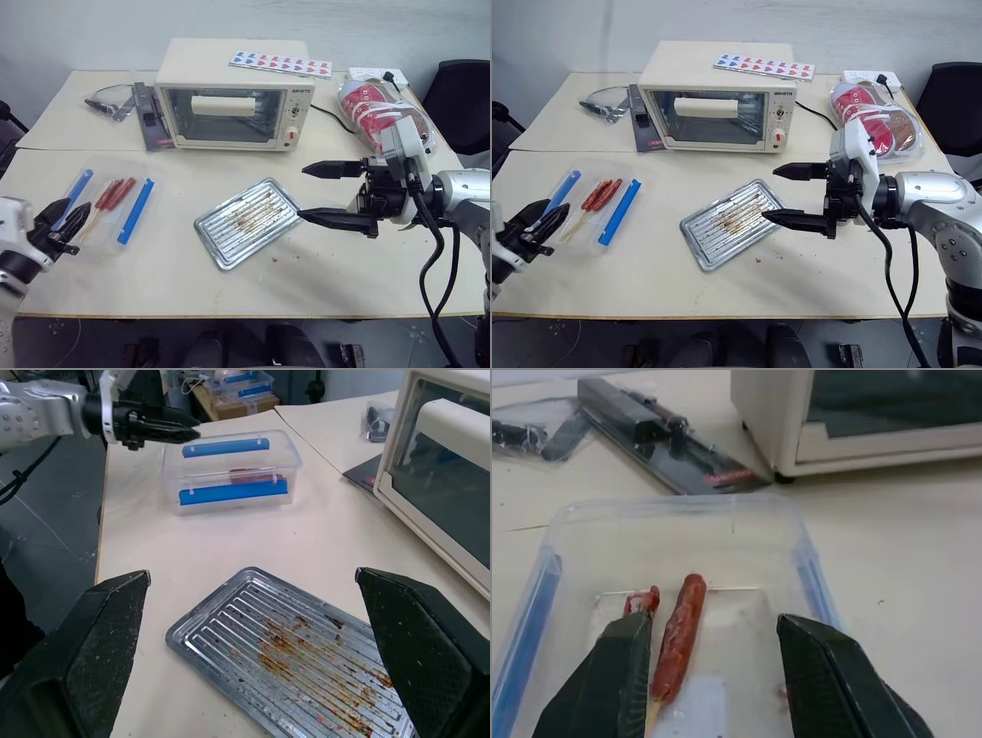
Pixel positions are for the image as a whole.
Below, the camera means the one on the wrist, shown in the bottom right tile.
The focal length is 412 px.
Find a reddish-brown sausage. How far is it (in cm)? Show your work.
Position in the image: (678, 633)
Endpoints: (663, 635), (694, 643)
Apparent size = sqrt((694 - 663)**2 + (643 - 635)**2) = 32 px
Actual size ~ 1.8 cm
Depth = focal length * actual size / apparent size = 412 * 1.8 / 32 = 23.2 cm
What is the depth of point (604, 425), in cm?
45.2
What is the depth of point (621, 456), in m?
0.41
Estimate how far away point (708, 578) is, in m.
0.27
